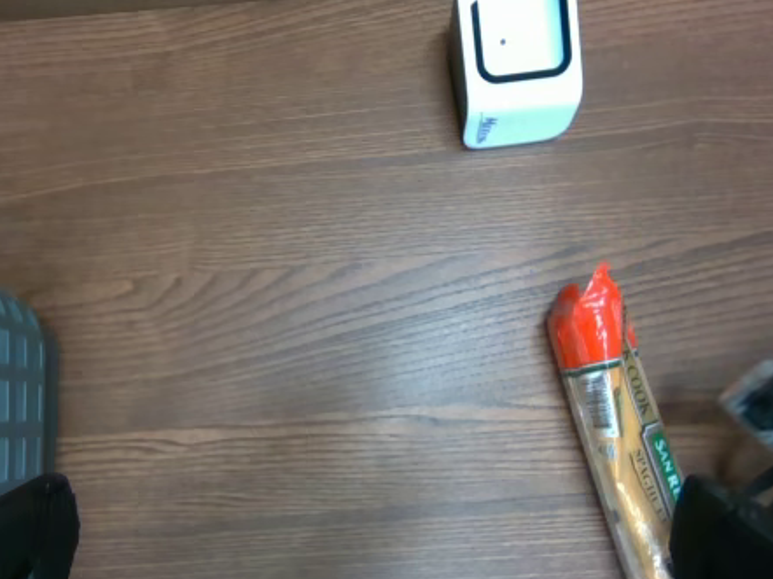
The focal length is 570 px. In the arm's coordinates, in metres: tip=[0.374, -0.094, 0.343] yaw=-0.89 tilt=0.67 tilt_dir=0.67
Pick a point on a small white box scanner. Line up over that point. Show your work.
Small white box scanner: at (515, 25)
Going straight down, the gripper lands at: (359, 448)
Gap right in the image ≈ 0.112 m
Gap up in the image ≈ 0.312 m
Image right, in the arm's axes = (cos(yaw), sin(yaw)) = (cos(-0.89), sin(-0.89)) = (0.629, -0.777)
Image up, in the arm's axes = (-sin(yaw), cos(yaw)) = (0.777, 0.629)
Move = gap right * image right + gap up * image up = 0.112 * (0.629, -0.777) + 0.312 * (0.777, 0.629) = (0.313, 0.109) m
New position = tip + move = (0.374, -0.094) + (0.313, 0.109) = (0.687, 0.015) m
Length of the move = sqrt(0.313^2 + 0.109^2) = 0.331 m
Lined up before the move (within 0.02 m)? 0.331 >= 0.02, so no
